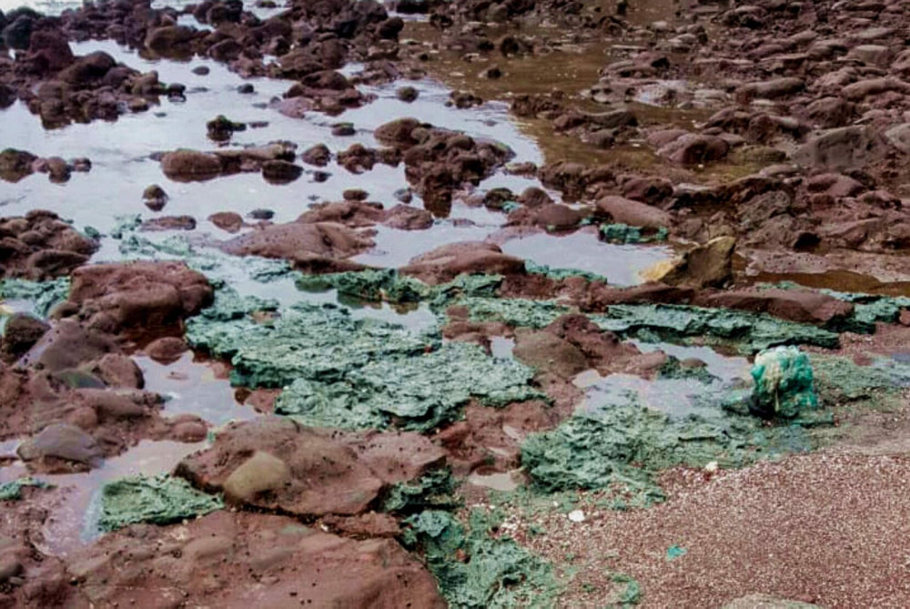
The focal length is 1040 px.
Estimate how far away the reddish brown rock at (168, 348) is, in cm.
811.7
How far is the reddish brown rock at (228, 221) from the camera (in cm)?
1116.4
